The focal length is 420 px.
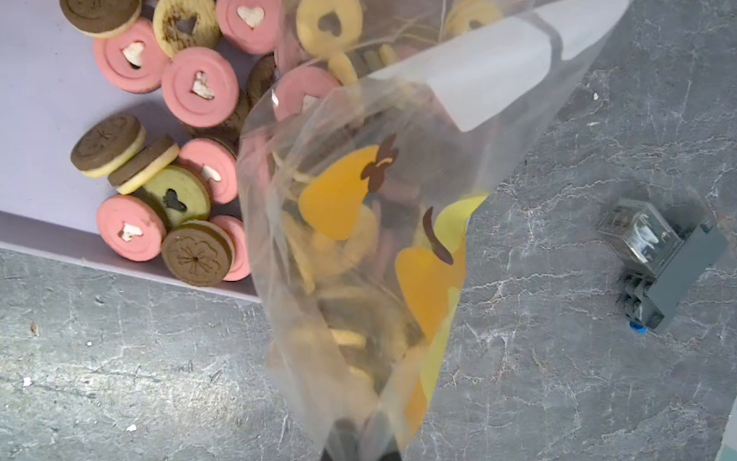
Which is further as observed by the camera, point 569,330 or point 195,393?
point 569,330

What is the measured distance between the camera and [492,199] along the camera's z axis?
250mm

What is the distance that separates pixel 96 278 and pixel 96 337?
28mm

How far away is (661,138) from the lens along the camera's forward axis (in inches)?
10.98

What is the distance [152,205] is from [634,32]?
0.291 meters

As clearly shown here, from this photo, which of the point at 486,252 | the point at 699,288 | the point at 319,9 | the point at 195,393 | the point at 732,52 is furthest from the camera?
the point at 699,288

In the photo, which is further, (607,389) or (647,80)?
(607,389)

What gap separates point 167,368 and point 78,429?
50 millimetres

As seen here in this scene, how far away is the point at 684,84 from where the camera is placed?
276mm

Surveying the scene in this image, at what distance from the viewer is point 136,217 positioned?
0.177 m

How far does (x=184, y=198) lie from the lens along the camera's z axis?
0.597ft

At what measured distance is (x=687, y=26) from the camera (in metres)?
0.270

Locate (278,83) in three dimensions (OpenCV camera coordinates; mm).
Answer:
(-39, -59, 174)

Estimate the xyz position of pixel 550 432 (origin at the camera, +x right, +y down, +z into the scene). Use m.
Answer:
(0.123, 0.128, 0.294)

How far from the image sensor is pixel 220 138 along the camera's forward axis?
18.4cm

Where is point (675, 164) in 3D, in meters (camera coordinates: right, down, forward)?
(0.205, -0.042, 0.285)

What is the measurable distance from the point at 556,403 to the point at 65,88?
1.088 ft

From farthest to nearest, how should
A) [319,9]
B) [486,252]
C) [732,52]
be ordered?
[732,52] → [486,252] → [319,9]

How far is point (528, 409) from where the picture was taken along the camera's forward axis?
0.935 ft

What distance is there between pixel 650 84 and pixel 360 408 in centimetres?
28.6

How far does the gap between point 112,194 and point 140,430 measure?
115 millimetres

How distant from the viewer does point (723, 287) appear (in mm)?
318
